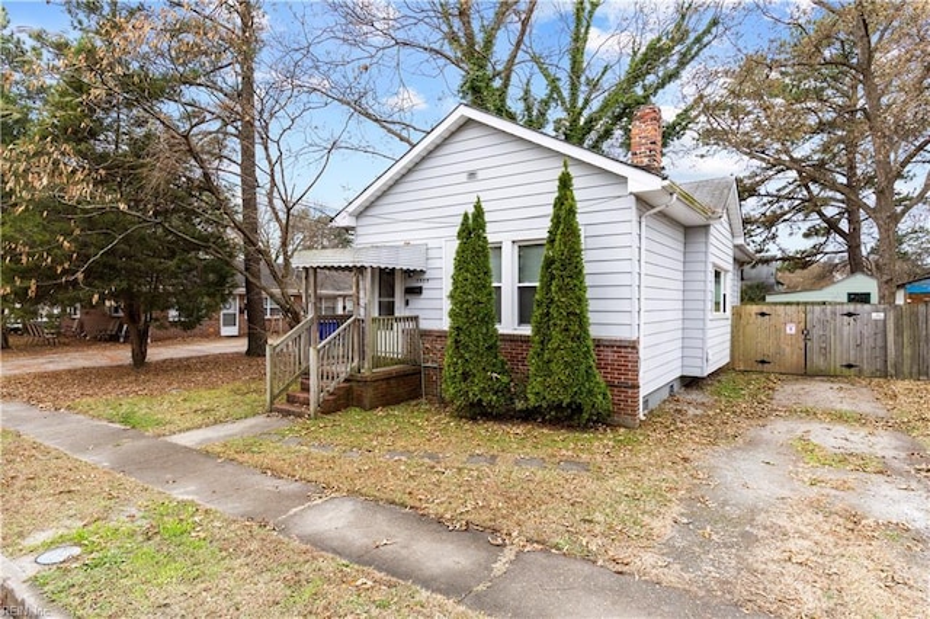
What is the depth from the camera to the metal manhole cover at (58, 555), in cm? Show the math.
Edge pixels: (35, 562), (81, 549)
Actual size parallel to the image plane ≈ 35.0 cm
Size in the image = √((81 - 35)² + (562 - 549)²) = 48 px
Focal length ≈ 500 px
Distance = focal length × actual size / size in the image = 500 × 35.0 / 48 = 364.6 cm
